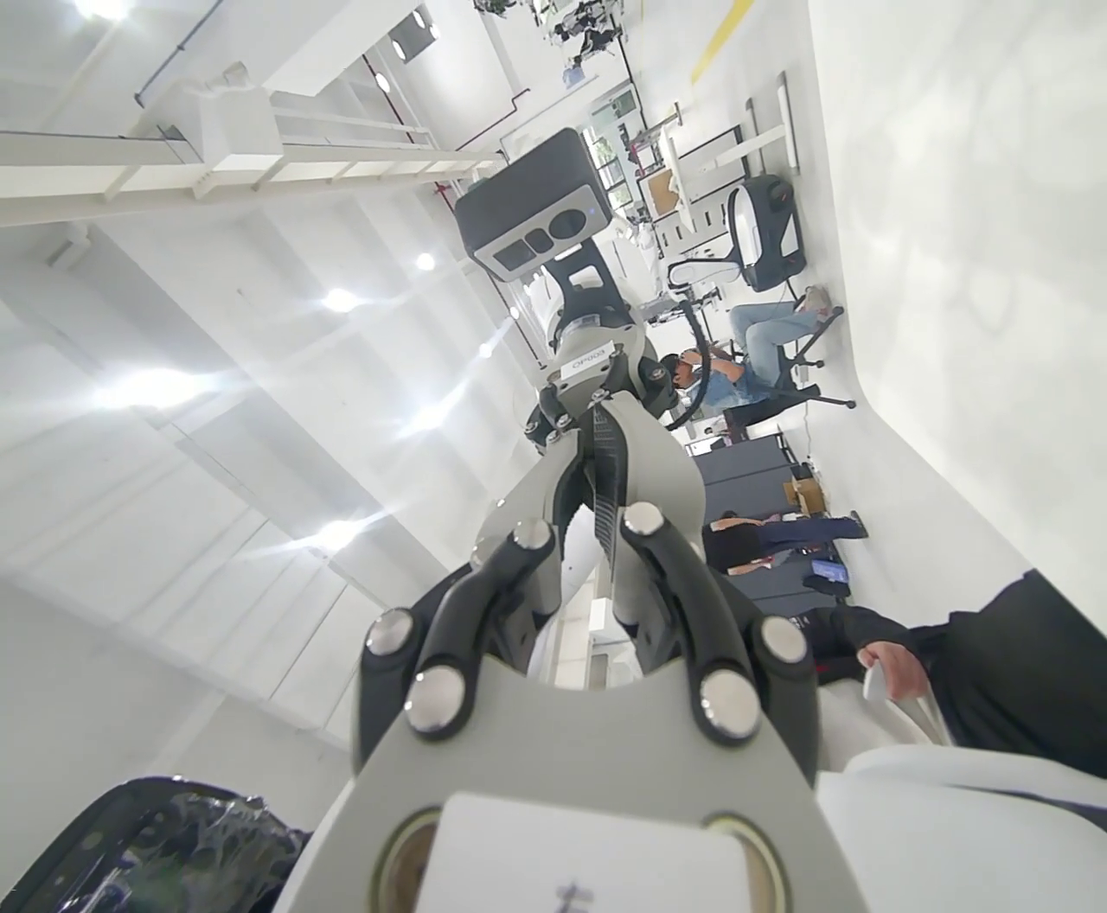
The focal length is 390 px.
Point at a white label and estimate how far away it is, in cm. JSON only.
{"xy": [502, 854], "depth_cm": 4.6}
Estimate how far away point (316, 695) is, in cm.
380.0
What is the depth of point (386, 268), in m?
5.272
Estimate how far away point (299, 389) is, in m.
4.111
